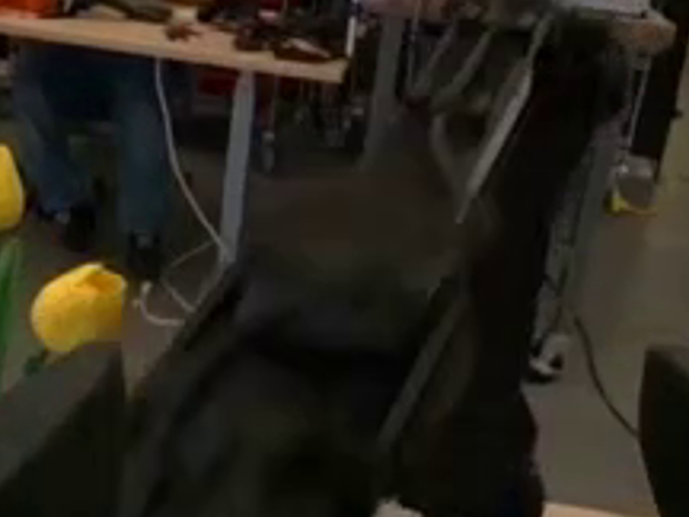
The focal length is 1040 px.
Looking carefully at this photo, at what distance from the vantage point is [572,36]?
1.477 ft

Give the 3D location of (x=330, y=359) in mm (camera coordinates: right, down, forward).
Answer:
(-5, 30, 307)

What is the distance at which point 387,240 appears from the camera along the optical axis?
13.02 inches

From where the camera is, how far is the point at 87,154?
3.337m

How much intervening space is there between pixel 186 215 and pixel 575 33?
9.697 feet

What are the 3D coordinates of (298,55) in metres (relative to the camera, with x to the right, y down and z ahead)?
(-0.128, -0.548, 2.773)

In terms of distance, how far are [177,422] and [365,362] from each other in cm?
7.2

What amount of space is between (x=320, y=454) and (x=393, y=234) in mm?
89

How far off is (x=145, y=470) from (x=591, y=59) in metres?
0.309

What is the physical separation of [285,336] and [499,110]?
0.140 metres

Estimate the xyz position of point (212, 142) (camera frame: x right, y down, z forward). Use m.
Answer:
(-0.501, -0.438, 3.853)

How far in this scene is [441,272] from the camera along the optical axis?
1.046 ft

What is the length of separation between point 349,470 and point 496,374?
1.072ft

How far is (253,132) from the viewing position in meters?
2.952

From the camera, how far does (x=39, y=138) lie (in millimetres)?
3230

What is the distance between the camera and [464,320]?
1.066ft

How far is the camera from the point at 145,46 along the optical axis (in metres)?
2.711

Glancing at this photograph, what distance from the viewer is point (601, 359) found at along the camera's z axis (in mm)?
2990
